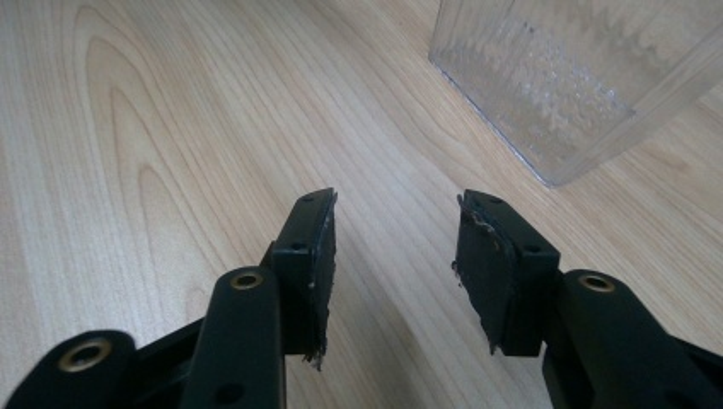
Compared to the spot at pixel (674, 65), how much farther from the lens is the spot at pixel (72, 123), in cm? Answer in a sentence.
Depth-wise, the spot at pixel (72, 123) exceeds the spot at pixel (674, 65) by 5.5cm.

Compared to the spot at pixel (374, 339), how much farther from the lens is the spot at pixel (439, 239), in cm? Answer in a sentence.
Depth-wise, the spot at pixel (439, 239) exceeds the spot at pixel (374, 339) by 2.1cm.

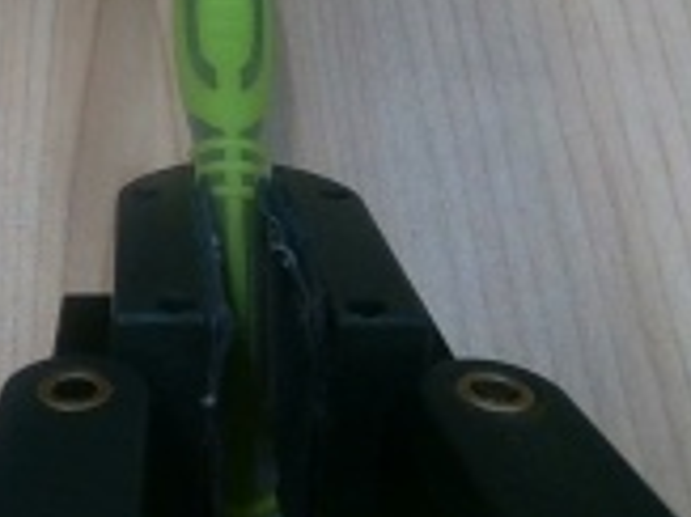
Compared to the spot at pixel (379, 485), how much farther from the lens is the spot at pixel (447, 247), in cm? Answer in a sentence.
Depth-wise, the spot at pixel (447, 247) exceeds the spot at pixel (379, 485) by 7.5cm.

